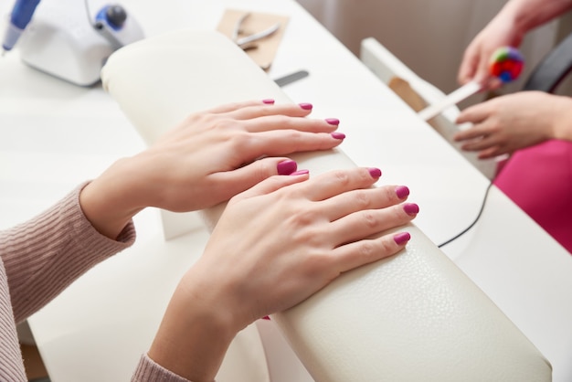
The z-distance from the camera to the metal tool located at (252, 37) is 160 centimeters.
